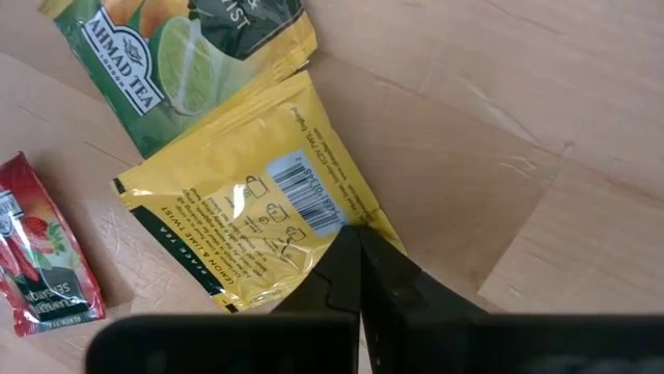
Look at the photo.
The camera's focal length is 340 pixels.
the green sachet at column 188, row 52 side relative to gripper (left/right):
Left.
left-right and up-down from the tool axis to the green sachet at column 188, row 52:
Left: 2.1 in, up: 2.3 in.
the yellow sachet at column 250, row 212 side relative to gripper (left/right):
Left.
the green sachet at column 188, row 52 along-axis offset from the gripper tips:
0.5 in.
